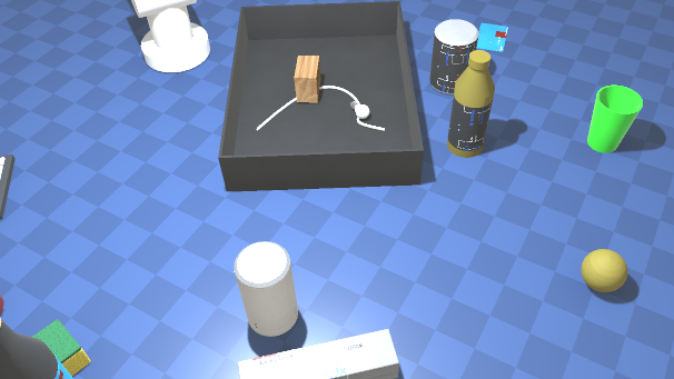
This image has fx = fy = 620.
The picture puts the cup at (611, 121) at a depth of 93 centimeters.
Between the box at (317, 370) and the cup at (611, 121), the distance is 58 centimeters.
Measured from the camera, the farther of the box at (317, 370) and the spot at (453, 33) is the spot at (453, 33).
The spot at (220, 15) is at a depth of 129 centimeters.
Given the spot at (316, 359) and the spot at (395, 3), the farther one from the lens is the spot at (395, 3).
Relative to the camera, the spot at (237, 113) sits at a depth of 106 centimeters.
